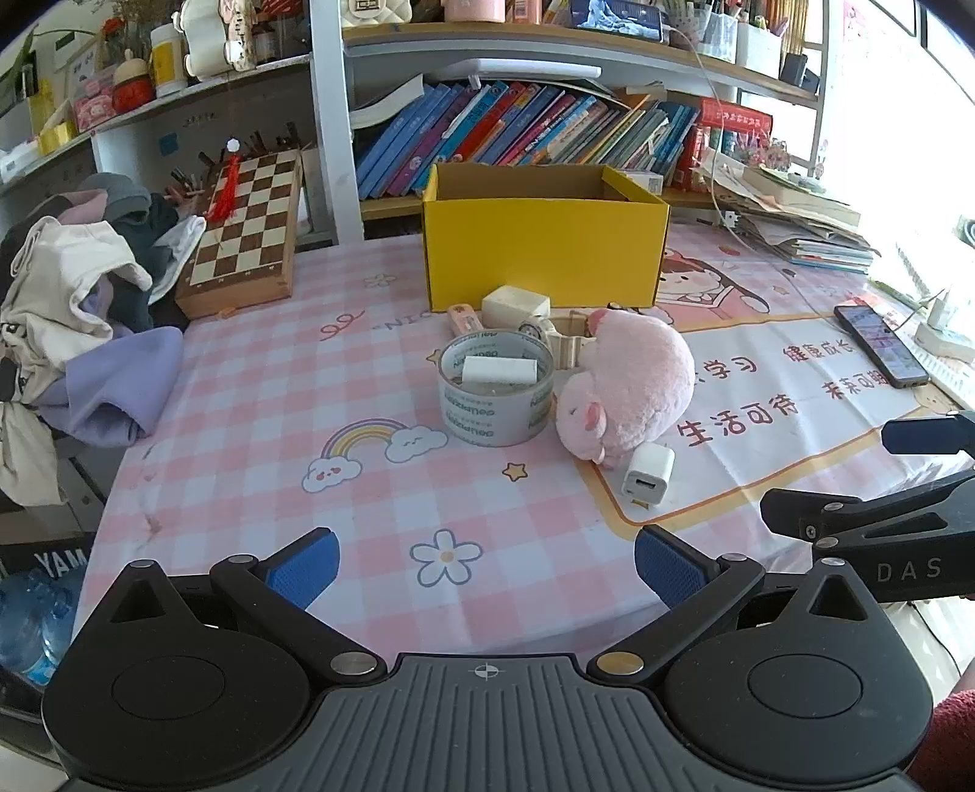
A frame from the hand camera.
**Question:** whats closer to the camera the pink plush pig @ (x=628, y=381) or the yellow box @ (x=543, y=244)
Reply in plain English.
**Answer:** The pink plush pig, by the look of it.

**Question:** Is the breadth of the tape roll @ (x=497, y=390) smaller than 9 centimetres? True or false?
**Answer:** True.

